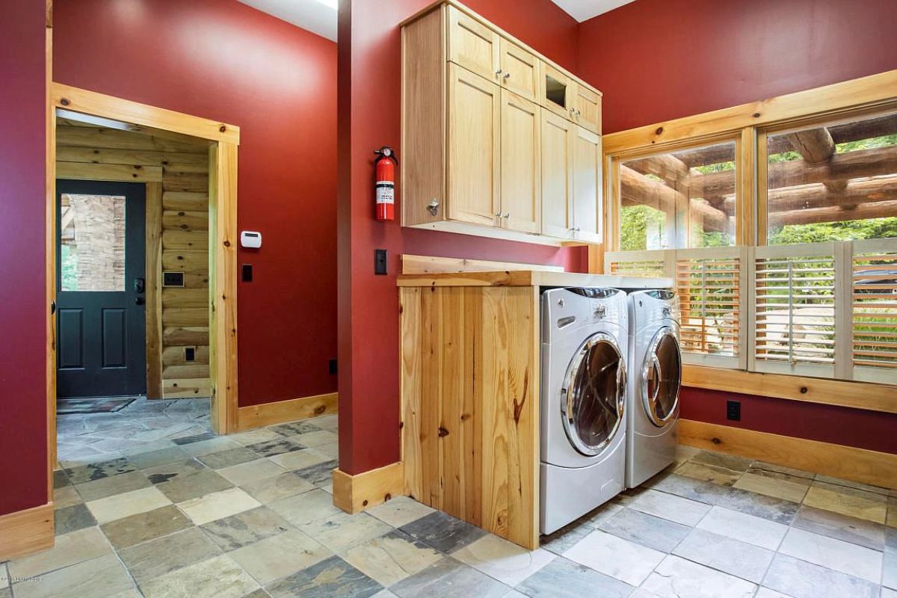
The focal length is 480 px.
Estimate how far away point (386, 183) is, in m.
2.133
